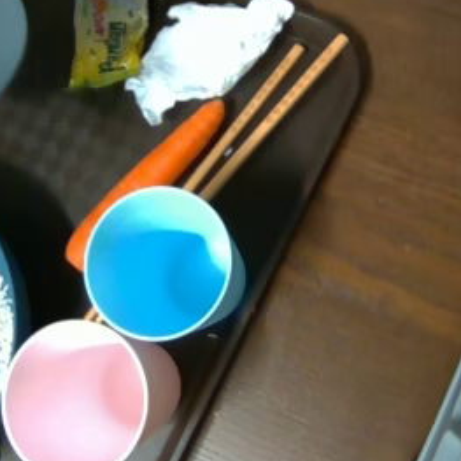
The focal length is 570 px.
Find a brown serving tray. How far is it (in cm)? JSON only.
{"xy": [30, 158], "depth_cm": 40.1}
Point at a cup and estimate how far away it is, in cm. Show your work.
Position in the image: (93, 382)
Edge pixels: (8, 376), (152, 431)
Size in the image = √((152 - 8)² + (431 - 376)²) = 154 px
Actual size ≈ 7.8 cm
Distance = focal length · actual size / size in the image = 570 · 7.8 / 154 = 28.9 cm
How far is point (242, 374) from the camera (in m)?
0.35
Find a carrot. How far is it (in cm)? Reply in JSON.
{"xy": [167, 162], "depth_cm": 35.7}
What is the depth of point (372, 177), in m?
0.35
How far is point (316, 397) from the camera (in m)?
0.34
